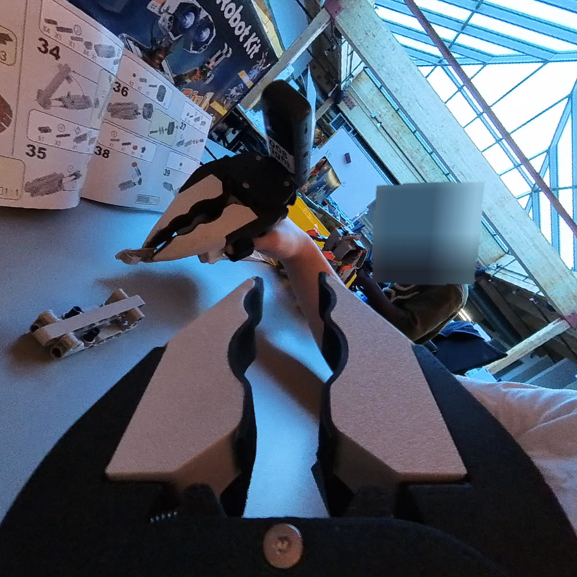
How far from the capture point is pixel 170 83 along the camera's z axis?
335mm

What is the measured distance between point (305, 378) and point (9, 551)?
386 millimetres

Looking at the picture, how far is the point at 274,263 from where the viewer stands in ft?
2.24

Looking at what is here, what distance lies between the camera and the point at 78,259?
0.826 ft

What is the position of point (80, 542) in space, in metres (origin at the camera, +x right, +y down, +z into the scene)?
(-0.033, 0.041, 0.052)

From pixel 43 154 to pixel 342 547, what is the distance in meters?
0.28

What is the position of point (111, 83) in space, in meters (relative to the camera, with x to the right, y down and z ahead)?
(-0.131, -0.151, 0.265)

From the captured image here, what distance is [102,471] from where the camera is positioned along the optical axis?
0.206ft

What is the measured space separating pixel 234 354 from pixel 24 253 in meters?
0.20

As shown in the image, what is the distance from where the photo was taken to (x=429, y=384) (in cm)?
8.0

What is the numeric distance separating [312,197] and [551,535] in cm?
161.7

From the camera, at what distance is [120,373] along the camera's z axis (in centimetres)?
20.8

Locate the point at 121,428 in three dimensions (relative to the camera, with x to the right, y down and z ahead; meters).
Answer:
(-0.035, 0.030, 0.071)

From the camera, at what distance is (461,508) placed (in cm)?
5.5

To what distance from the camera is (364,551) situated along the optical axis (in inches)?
1.85

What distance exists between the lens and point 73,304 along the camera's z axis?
21.8cm

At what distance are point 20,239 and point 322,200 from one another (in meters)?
1.61
